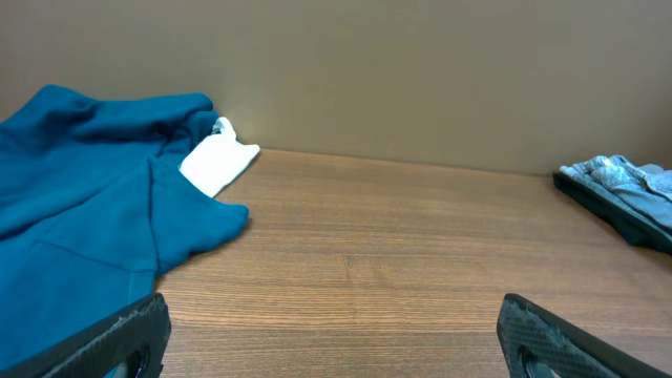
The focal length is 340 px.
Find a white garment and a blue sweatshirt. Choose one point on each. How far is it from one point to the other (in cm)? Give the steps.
White garment: at (217, 161), depth ≈ 48.8 cm
Blue sweatshirt: at (108, 219), depth ≈ 32.3 cm
Difference in the image plane ≈ 8.5 cm
Depth difference = 48.8 - 32.3 = 16.5 cm
Total distance = √(difference in the image plane² + depth difference²) = √(8.5² + 16.5²) = 18.6 cm
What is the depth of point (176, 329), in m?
0.274
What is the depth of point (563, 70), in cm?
58.3
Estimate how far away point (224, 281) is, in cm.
32.5
